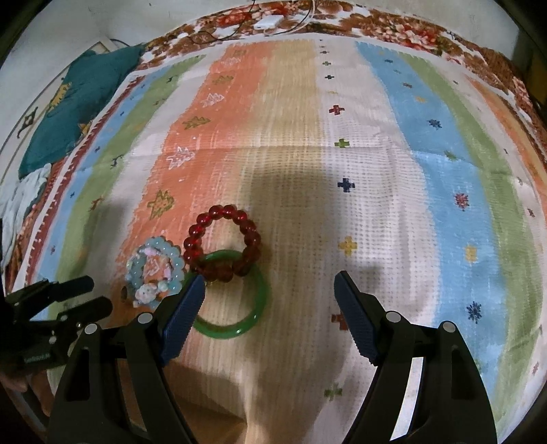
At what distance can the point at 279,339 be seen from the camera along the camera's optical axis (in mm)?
140

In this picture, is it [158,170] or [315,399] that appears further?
[158,170]

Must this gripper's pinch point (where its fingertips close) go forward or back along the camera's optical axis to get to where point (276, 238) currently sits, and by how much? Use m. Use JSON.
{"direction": "forward", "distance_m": 0.047}

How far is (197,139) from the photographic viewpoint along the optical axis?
247mm

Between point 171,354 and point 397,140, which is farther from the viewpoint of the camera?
point 397,140

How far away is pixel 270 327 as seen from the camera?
0.478ft

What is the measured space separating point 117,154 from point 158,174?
0.141 m

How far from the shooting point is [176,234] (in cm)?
19.1

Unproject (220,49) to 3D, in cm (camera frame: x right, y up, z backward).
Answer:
(-13.9, 46.0, -40.1)

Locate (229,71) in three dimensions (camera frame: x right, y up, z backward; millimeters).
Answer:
(-85, 300, -329)

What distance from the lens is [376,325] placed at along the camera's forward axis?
0.226 feet

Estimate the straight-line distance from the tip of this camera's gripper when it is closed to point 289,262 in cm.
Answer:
3.9

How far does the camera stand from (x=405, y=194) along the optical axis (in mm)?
169

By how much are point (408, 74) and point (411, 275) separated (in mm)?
388

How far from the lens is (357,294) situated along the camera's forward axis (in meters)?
0.089

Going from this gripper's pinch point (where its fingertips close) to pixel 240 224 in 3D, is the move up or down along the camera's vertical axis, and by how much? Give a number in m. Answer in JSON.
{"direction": "up", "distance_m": 0.036}

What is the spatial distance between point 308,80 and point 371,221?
254 millimetres

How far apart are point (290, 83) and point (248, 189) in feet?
0.689

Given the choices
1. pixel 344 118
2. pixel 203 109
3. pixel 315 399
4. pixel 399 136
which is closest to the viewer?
pixel 315 399

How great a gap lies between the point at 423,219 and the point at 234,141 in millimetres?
219

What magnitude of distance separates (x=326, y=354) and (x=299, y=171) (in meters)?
0.164

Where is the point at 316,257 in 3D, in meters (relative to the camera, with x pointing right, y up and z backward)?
(0.034, -0.027, -0.164)

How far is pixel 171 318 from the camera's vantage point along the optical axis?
0.073 m

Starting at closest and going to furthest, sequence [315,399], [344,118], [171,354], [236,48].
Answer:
[171,354] → [315,399] → [344,118] → [236,48]

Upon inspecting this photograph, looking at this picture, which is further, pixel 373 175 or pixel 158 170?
pixel 158 170

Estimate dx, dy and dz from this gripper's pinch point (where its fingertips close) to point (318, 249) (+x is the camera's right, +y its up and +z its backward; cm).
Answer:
(3.6, 1.6, -3.8)

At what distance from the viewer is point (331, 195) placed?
18.3cm
